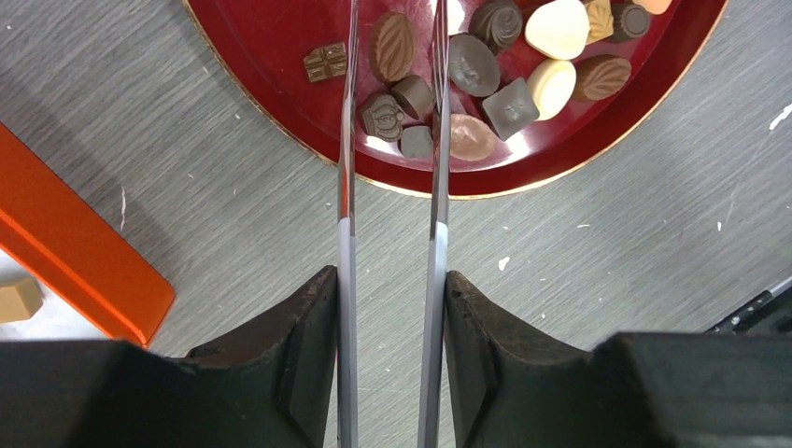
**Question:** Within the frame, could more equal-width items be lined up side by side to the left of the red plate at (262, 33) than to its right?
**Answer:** no

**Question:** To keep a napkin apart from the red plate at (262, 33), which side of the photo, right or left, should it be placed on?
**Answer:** right

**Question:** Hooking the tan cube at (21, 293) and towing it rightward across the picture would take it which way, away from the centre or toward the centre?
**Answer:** toward the centre

